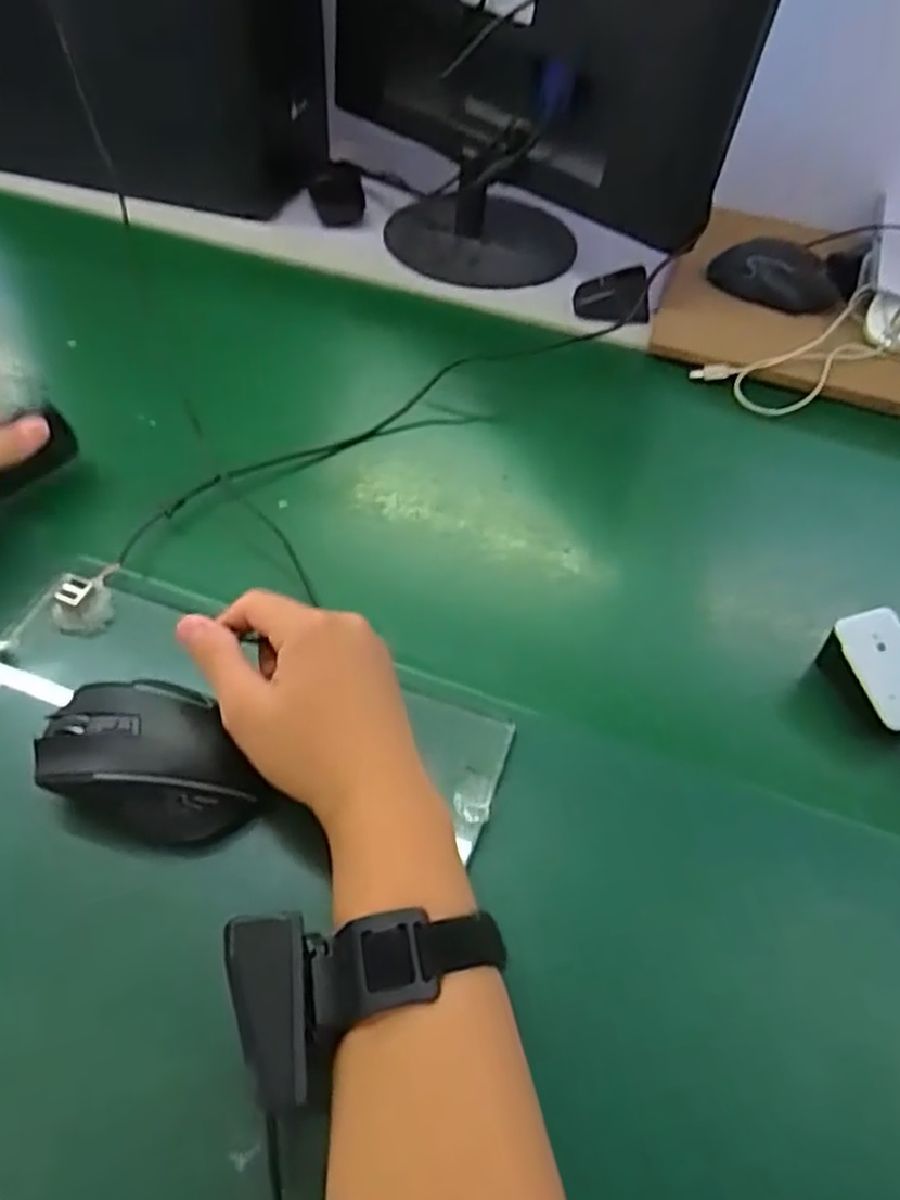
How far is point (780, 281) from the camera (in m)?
0.701
